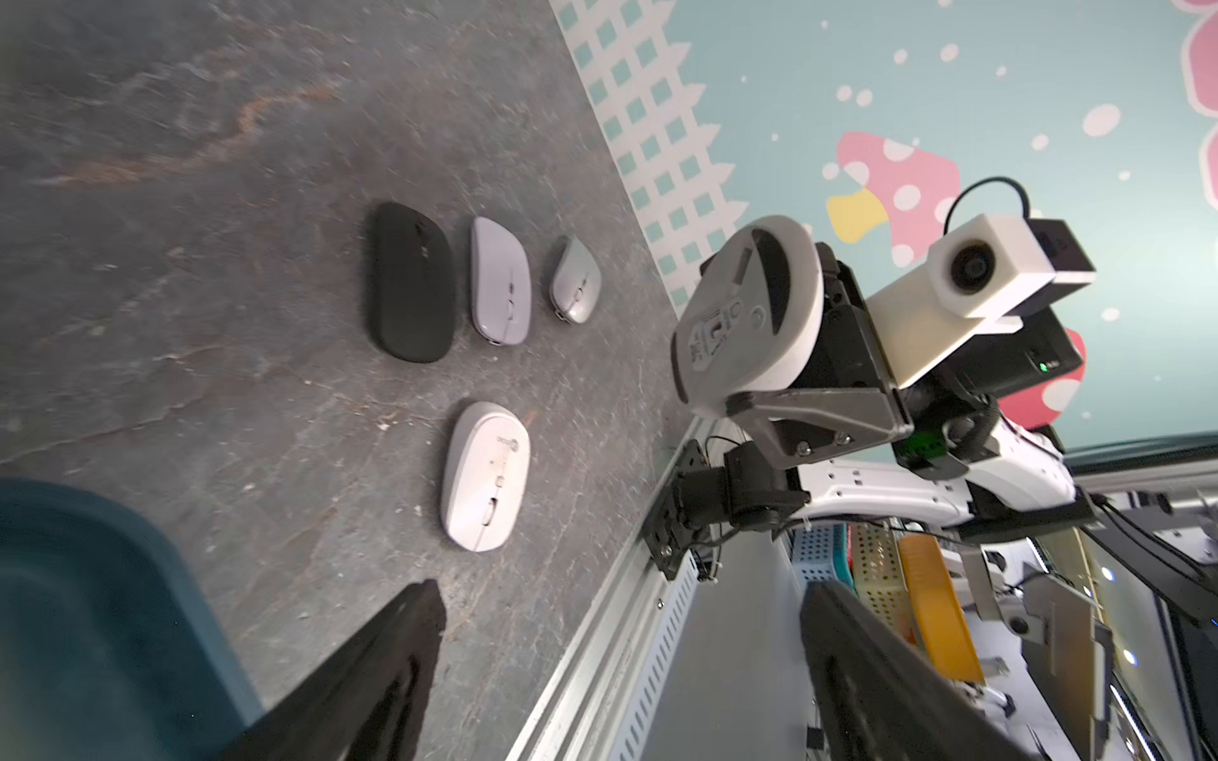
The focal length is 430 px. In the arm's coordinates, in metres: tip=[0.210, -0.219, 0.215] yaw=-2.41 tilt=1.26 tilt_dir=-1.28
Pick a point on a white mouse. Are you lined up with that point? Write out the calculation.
White mouse: pixel (488, 450)
Where the gripper would land if it went straight down: (269, 636)
Offset right in the image ≈ 0.082 m
Offset up in the image ≈ 0.105 m
Image right, in the arm's axes = (cos(yaw), sin(yaw)) = (cos(-2.41), sin(-2.41)) = (-0.744, -0.668)
Image up, in the arm's axes = (-sin(yaw), cos(yaw)) = (0.668, -0.744)
Move = offset right × image right + offset up × image up = 0.082 × (-0.744, -0.668) + 0.105 × (0.668, -0.744) = (0.009, -0.133) m
Goal = tip + move = (0.210, -0.219) + (0.009, -0.133) = (0.219, -0.352) m
Distance to move = √(0.009² + (-0.133)²) = 0.133 m
Lined up (within 0.02 m)? 0.133 ≥ 0.02, so no
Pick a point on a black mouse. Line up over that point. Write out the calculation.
Black mouse: pixel (416, 276)
Where the gripper would land if it went straight down: (269, 636)
Offset right in the image ≈ 0.003 m
Offset up in the image ≈ 0.198 m
Image right, in the arm's axes = (cos(yaw), sin(yaw)) = (cos(-2.41), sin(-2.41)) = (-0.744, -0.668)
Image up, in the arm's axes = (-sin(yaw), cos(yaw)) = (0.668, -0.744)
Move = offset right × image right + offset up × image up = 0.003 × (-0.744, -0.668) + 0.198 × (0.668, -0.744) = (0.130, -0.149) m
Goal = tip + move = (0.210, -0.219) + (0.130, -0.149) = (0.340, -0.368) m
Distance to move = √(0.130² + (-0.149)²) = 0.198 m
Lined up to begin with (within 0.02 m)? 0.198 ≥ 0.02, so no
